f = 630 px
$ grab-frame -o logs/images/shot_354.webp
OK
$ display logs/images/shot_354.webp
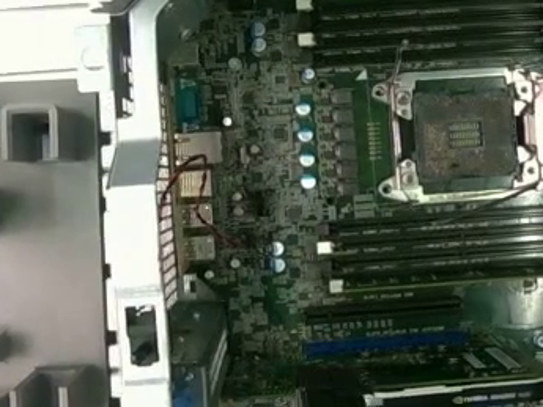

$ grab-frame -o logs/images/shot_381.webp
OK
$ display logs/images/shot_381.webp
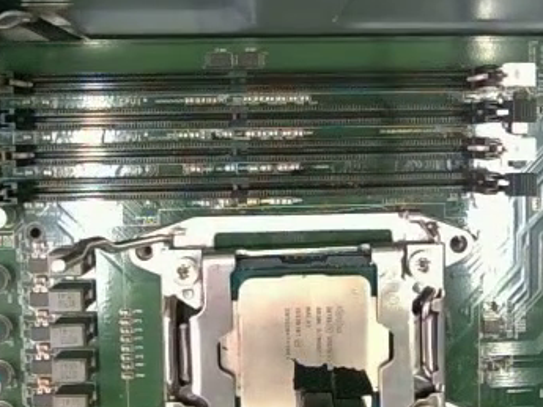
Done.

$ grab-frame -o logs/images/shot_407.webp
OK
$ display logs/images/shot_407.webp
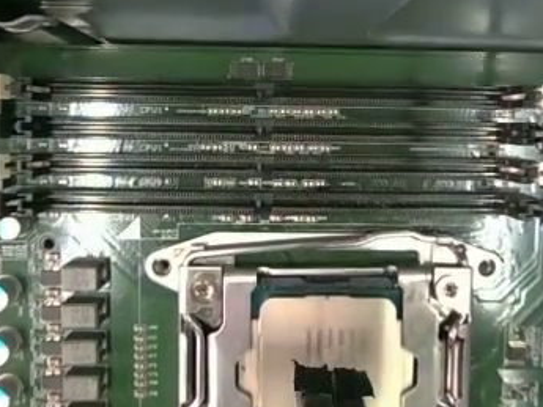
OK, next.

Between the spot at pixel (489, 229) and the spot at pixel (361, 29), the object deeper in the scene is the spot at pixel (489, 229).
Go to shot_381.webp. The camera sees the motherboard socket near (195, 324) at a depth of 7.3 in.
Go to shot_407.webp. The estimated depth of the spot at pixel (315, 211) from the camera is 7.1 in.
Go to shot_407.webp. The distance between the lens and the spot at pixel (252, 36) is 6.7 in.
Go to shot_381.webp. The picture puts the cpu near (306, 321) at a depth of 7.3 in.
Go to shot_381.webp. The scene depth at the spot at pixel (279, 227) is 7.4 in.
